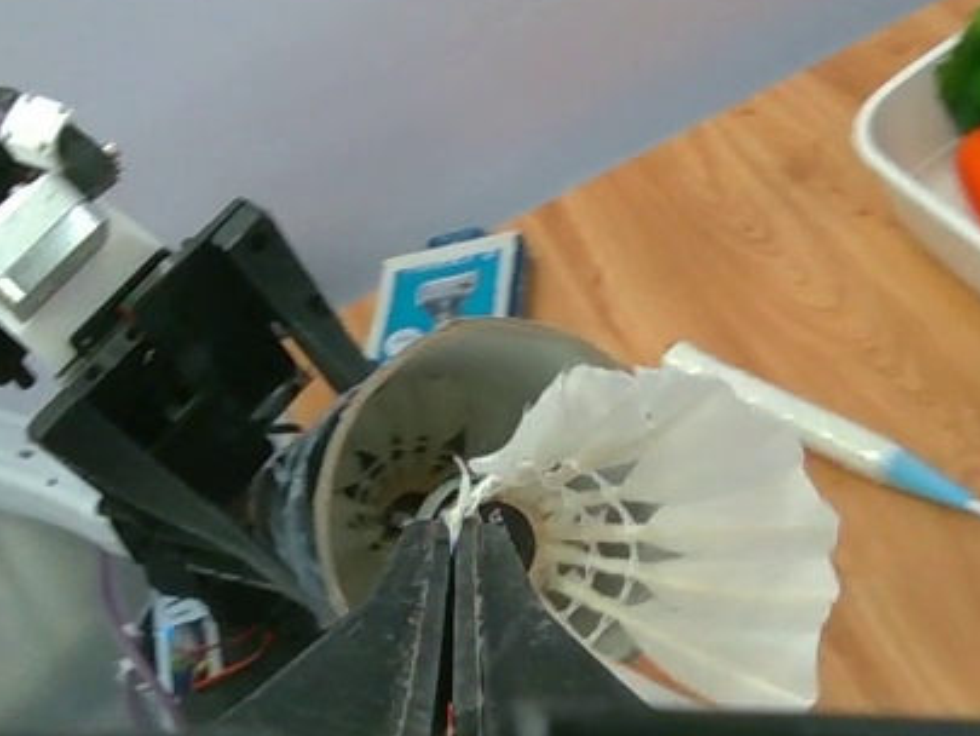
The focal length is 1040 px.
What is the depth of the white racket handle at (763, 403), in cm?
64.3
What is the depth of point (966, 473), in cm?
57.1
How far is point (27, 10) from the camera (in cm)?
70.9
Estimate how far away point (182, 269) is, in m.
0.370
